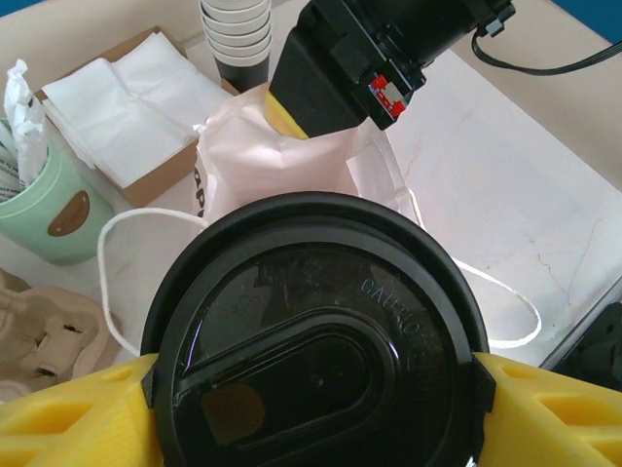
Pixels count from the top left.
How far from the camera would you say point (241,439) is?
8.4 centimeters, roughly.
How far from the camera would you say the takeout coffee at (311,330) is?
8.6 centimeters, roughly.
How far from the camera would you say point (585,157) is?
61.3 centimeters, roughly.
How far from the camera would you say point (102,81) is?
53.3 centimeters, roughly.
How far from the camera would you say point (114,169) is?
48.9 centimeters, roughly.
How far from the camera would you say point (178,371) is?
8.2 centimeters, roughly.
